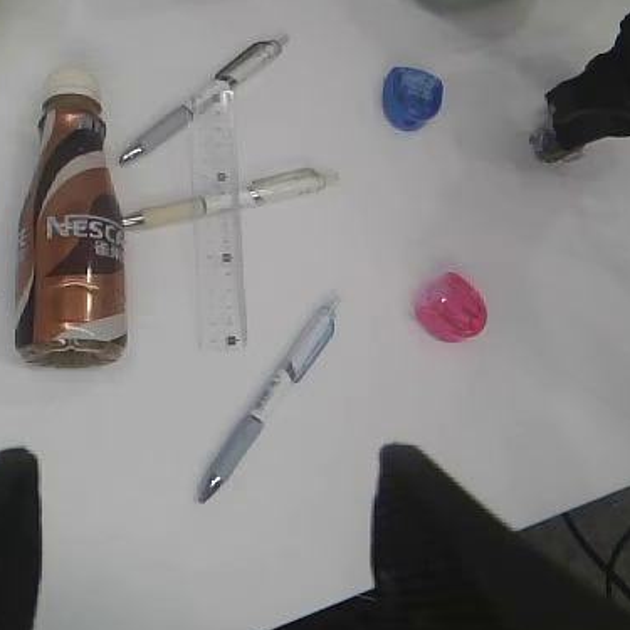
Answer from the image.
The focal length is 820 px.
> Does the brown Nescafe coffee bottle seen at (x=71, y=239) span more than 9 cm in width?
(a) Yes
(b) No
b
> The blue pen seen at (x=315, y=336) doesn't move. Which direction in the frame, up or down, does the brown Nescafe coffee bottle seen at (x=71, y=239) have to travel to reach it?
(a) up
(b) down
b
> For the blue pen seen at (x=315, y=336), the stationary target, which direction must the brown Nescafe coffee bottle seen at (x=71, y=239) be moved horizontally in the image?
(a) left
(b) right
b
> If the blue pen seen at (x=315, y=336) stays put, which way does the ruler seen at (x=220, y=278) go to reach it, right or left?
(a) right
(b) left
a
